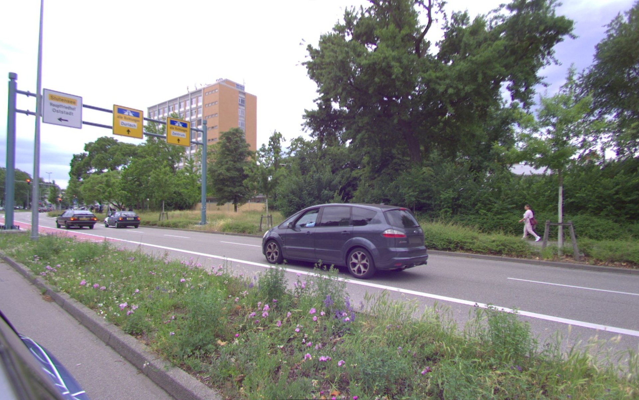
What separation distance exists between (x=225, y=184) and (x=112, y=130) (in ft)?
80.7

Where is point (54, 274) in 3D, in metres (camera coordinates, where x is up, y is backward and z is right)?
(-1.37, -6.21, -4.86)

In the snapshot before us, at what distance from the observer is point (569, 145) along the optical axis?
9.98m

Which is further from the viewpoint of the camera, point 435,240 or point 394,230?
point 394,230

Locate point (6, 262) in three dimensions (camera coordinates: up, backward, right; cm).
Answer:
(-164, -885, -823)

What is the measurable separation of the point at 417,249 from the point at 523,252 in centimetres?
620

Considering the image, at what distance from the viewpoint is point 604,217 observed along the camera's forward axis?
46.8 feet

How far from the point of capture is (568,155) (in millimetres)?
9471

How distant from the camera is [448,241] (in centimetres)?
630

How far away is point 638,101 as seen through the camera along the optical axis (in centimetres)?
1359

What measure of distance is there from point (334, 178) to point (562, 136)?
84.1 ft

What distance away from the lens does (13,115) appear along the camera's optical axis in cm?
1596

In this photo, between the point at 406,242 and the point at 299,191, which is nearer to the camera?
the point at 406,242

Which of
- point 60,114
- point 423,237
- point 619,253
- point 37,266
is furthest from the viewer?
point 60,114

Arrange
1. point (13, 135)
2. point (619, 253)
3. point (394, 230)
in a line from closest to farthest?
point (394, 230), point (619, 253), point (13, 135)

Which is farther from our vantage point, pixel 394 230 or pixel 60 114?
pixel 60 114

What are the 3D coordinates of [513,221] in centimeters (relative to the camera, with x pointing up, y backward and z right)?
(-104, -1589, 949)

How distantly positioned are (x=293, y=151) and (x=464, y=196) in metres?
25.6

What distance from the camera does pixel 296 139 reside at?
3722 centimetres

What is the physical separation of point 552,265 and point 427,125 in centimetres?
1367

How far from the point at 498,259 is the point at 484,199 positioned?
7841 millimetres

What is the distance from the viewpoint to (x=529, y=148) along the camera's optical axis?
10.5m

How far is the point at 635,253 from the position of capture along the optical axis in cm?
885
